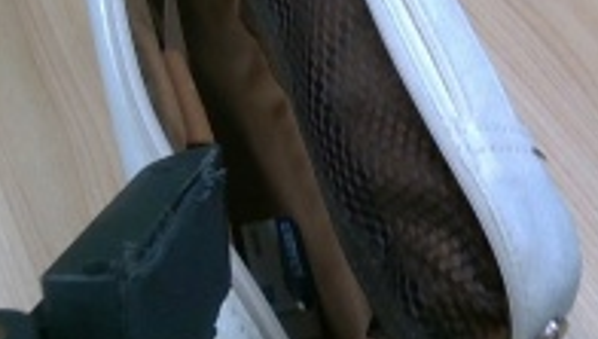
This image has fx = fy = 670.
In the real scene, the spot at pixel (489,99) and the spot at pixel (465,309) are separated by 0.050 metres, point to point.
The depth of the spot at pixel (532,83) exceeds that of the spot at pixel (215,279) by 0.185 metres.
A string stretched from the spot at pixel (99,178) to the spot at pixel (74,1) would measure 0.083 metres.
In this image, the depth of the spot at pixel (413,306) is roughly 0.160 metres.
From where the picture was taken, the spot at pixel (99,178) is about 0.243 metres away.
